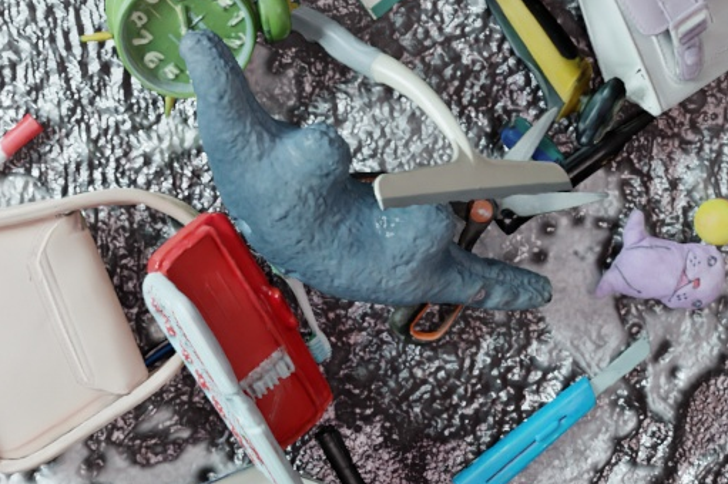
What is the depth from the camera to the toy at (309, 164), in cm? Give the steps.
Edge pixels: (182, 35), (545, 302)
Actual span across the line of sight ≈ 33.7 cm
Span in pixels = √((545 - 182)² + (302 - 35)²) = 451 px
Focal length ≈ 1310 px
Depth = focal length · actual span / span in pixels = 1310 · 33.7 / 451 = 97.9 cm
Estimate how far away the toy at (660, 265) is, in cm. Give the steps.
Edge pixels: (619, 251), (720, 295)
Actual span across the line of sight ≈ 9.2 cm
Span in pixels = √((720 - 619)² + (295 - 251)²) = 110 px
Depth = focal length · actual span / span in pixels = 1310 · 9.2 / 110 = 109.6 cm
